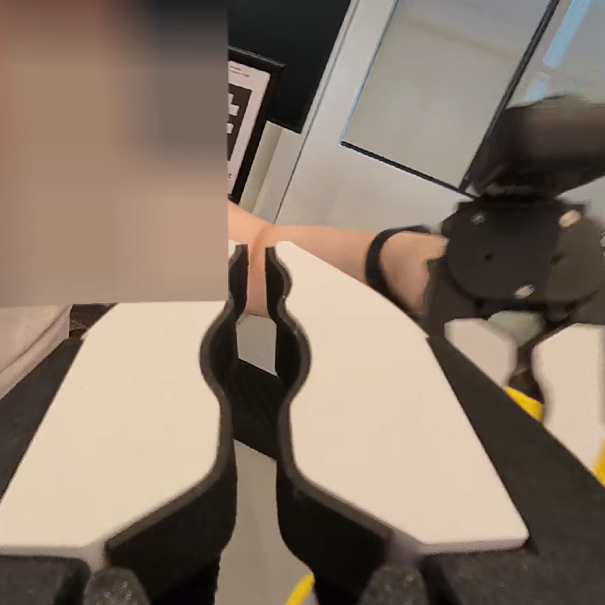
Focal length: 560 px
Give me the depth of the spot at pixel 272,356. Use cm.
77.2
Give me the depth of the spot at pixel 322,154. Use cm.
311.8
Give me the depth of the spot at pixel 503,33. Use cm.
278.8
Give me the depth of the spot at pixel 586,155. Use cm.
20.1
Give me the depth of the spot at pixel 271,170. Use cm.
278.9
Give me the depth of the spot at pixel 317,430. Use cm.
8.0
